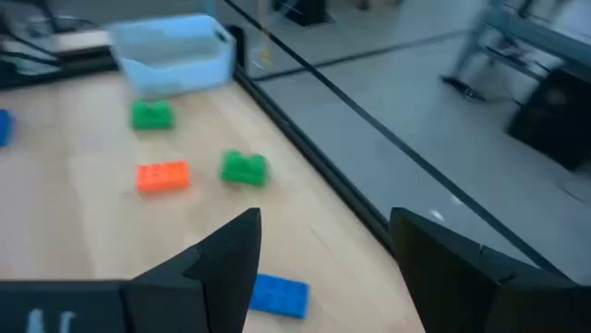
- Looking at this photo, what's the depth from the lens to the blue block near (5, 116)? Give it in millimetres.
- 433 mm
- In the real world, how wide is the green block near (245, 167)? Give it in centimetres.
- 3.7 cm
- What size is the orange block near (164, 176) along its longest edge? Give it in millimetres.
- 66 mm
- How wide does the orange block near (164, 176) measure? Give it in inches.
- 1.4 in
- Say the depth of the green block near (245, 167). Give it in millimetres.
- 405 mm
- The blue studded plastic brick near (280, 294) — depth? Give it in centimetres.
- 30.1 cm
